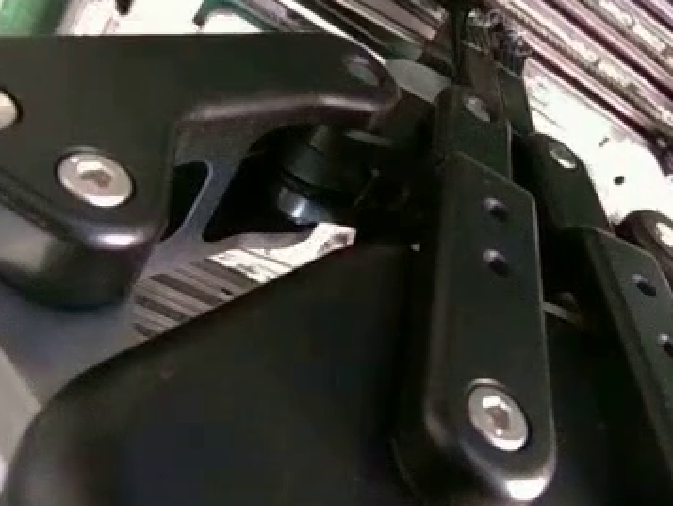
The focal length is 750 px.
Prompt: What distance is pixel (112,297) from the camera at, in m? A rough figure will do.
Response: 0.08 meters

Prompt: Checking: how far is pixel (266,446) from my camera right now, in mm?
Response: 66 millimeters

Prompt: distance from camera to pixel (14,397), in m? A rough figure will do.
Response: 0.07 meters

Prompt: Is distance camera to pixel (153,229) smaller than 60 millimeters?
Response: No

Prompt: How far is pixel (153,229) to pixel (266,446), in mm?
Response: 26 millimeters

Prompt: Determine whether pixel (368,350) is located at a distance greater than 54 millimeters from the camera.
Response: Yes

